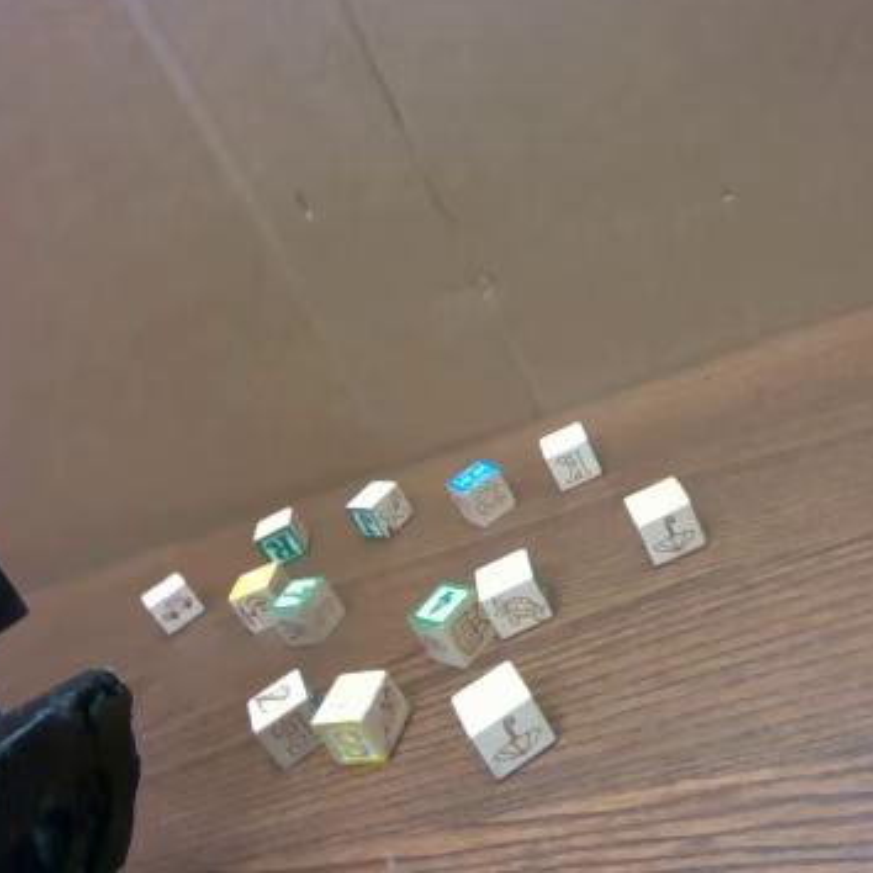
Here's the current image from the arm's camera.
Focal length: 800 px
To land the fingertips on the pale block at (509, 733), translate the gripper 0.020 meters left, 0.184 meters down and 0.178 meters forward.
